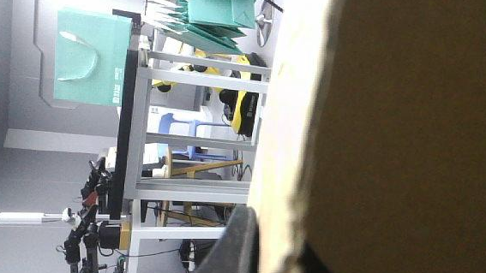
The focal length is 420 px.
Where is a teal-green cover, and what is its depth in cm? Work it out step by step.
Pixel: (103, 35)
Endpoints: (83, 101), (95, 12)
Size in the image = √((95 - 83)² + (101 - 12)²) = 90 px
Real size ≈ 49.3 cm
Distance = focal length · real size / size in the image = 420 · 49.3 / 90 = 230.1 cm
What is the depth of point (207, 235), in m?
2.071
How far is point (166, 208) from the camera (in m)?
3.603
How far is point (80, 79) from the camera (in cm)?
233.3
